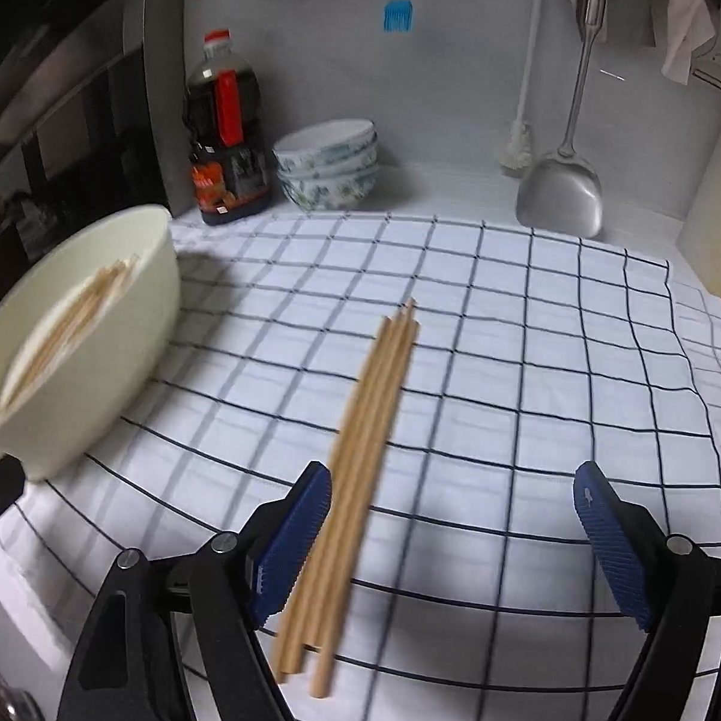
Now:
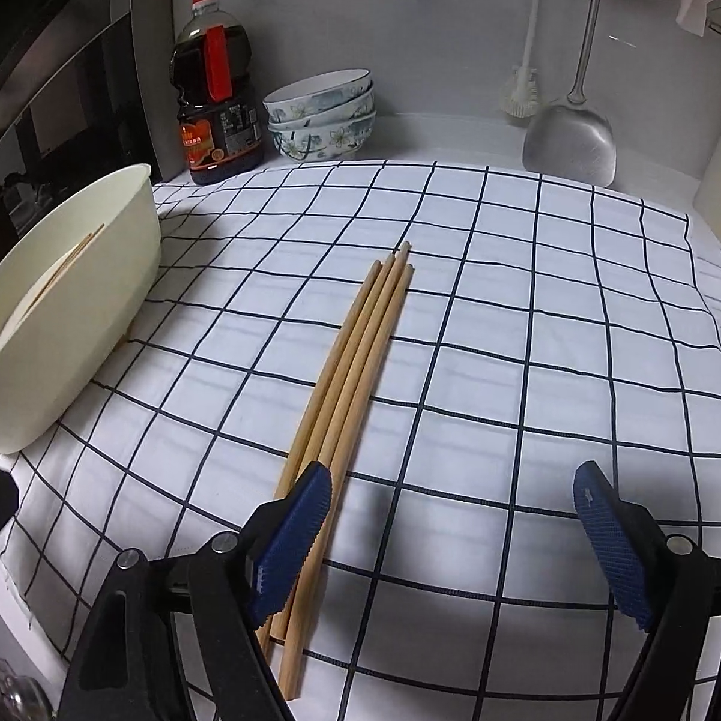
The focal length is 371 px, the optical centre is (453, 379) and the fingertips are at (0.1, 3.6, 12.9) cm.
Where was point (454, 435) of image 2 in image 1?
[458, 475]
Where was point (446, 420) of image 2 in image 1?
[451, 462]
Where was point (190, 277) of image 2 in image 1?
[210, 323]
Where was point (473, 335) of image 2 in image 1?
[472, 387]
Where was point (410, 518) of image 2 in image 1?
[423, 544]
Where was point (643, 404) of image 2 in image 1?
[621, 444]
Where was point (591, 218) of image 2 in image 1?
[578, 270]
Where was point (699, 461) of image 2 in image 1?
[670, 491]
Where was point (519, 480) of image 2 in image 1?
[512, 511]
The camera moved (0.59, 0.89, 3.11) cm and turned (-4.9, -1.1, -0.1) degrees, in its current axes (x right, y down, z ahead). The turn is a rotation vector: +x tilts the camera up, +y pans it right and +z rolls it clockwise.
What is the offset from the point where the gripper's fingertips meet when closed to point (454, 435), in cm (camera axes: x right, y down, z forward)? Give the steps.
Same point in image 1: (458, 475)
Lens distortion: small
Corrected for the turn = (458, 475) rotated by (4.9, 1.1, 0.1) degrees = (465, 442)
Disparity in x = 465 - 454 = 11 px
Pixels from centre = 465 - 453 = 12 px
Depth = (focal length × move right - pixels from centre × move ahead) / disparity = (371 × 0.59 - 12 × 3.11) / 11 = (218.89 - 37.32) / 11 = 181.57 / 11 = 16.5 cm
Right of the camera = (x - centre x) × depth / focal length = (454 - 453) × 16.5 / 371 = 0.0 cm
Down from the camera = (y - centre y) × depth / focal length = (435 - 379) × 16.5 / 371 = 2.5 cm
Offset = (right, down, depth) - fingertips = (0.0, 2.5, 16.5) - (0.1, 3.6, 12.9) = (-0.1, -1.1, 3.6) cm
Between the fingers? no
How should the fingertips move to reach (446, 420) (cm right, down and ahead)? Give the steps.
Same point in image 1: (451, 462)
Lens distortion: small
Corrected for the turn = (451, 462) rotated by (4.9, 1.1, 0.1) degrees = (458, 429)
Disparity in x = 458 - 446 = 12 px
Pixels from centre = 458 - 453 = 5 px
Depth = (focal length × move right - pixels from centre × move ahead) / disparity = (371 × 0.59 - 5 × 3.11) / 12 = (218.89 - 15.55) / 12 = 203.34 / 12 = 16.9 cm
Right of the camera = (x - centre x) × depth / focal length = (446 - 453) × 16.9 / 371 = -0.3 cm
Down from the camera = (y - centre y) × depth / focal length = (420 - 379) × 16.9 / 371 = 1.9 cm
Offset = (right, down, depth) - fingertips = (-0.3, 1.9, 16.9) - (0.1, 3.6, 12.9) = (-0.4, -1.7, 4.0) cm
Between the fingers? no
